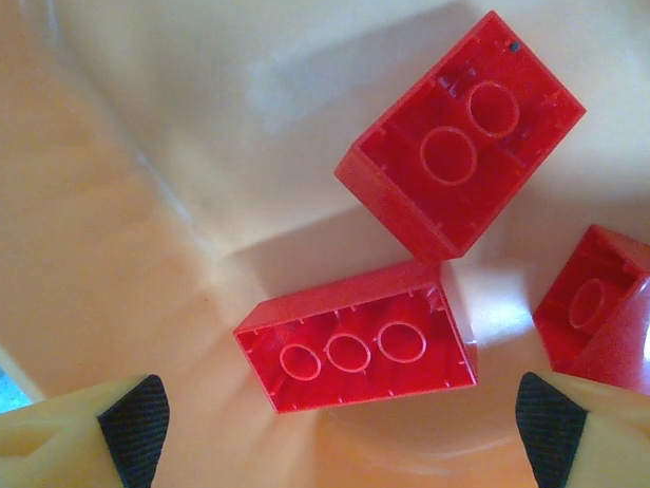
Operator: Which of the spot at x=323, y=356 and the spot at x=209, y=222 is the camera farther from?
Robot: Ranking the spot at x=323, y=356 and the spot at x=209, y=222 by depth, the farther comes out as the spot at x=209, y=222.
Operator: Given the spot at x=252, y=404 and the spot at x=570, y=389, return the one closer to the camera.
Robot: In this photo, of the spot at x=252, y=404 and the spot at x=570, y=389, the one closer to the camera is the spot at x=570, y=389.
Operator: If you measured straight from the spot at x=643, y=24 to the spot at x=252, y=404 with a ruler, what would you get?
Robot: Measured in 3D, the distance from the spot at x=643, y=24 to the spot at x=252, y=404 is 14.5 centimetres.
